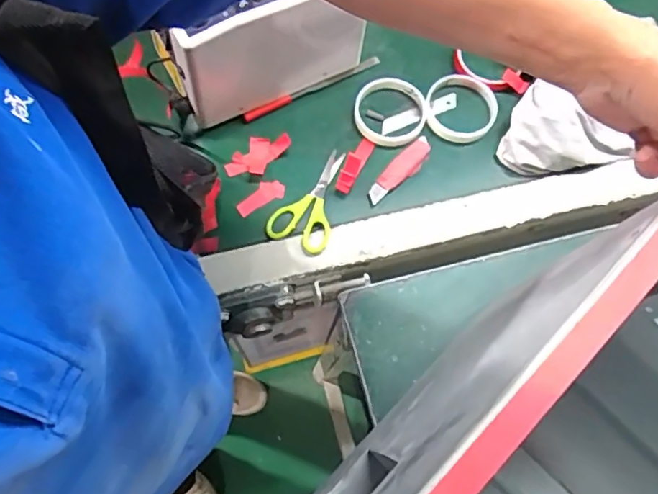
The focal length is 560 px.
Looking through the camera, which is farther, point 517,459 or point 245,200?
point 245,200

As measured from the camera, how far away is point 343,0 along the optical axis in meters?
0.33

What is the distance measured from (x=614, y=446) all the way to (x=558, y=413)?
0.06 m

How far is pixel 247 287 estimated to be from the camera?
0.58m

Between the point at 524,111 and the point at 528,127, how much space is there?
0.02 metres

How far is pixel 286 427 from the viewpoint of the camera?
1247mm

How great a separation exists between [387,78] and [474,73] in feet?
0.34

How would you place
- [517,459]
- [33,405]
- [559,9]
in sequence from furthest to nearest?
1. [517,459]
2. [559,9]
3. [33,405]

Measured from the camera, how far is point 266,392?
48.77 inches

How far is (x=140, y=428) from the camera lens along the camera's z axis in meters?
0.37

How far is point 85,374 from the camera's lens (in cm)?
26.5

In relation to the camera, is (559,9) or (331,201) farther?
(331,201)

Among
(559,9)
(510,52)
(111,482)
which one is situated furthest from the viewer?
(111,482)

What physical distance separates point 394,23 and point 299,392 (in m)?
1.04

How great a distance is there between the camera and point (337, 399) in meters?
1.14

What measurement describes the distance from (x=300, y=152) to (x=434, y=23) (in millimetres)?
338

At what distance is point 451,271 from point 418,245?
4.7cm

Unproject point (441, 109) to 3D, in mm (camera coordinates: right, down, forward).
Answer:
(136, -167, 684)

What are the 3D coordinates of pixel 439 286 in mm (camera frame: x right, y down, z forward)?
(120, 43, 612)

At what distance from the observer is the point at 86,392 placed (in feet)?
0.88

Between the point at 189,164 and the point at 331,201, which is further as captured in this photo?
the point at 331,201

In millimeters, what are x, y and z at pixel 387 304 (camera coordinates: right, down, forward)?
(63, 61, 604)

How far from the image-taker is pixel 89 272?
0.825 feet
